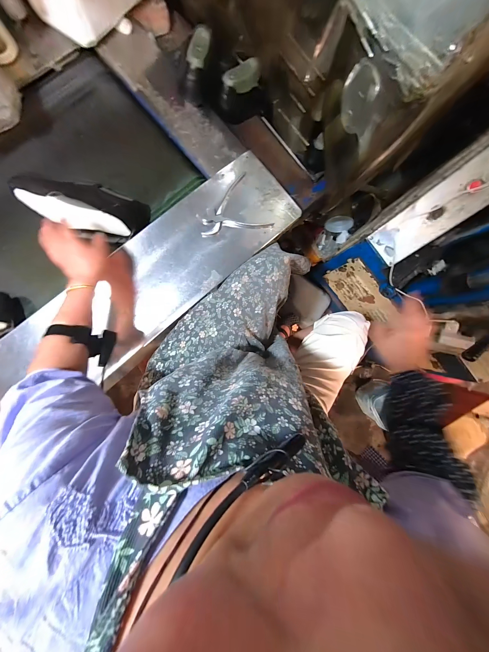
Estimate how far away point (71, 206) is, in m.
0.501
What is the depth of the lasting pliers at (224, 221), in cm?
61.1
